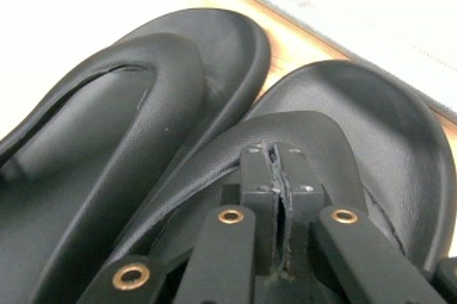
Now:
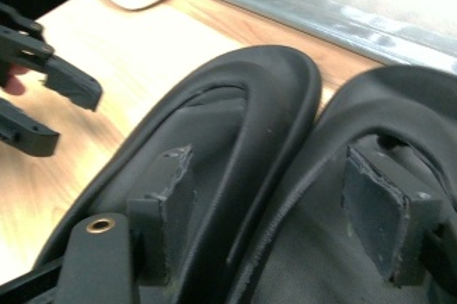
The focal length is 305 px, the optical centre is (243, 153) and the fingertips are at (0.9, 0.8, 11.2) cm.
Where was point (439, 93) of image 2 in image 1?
[383, 104]
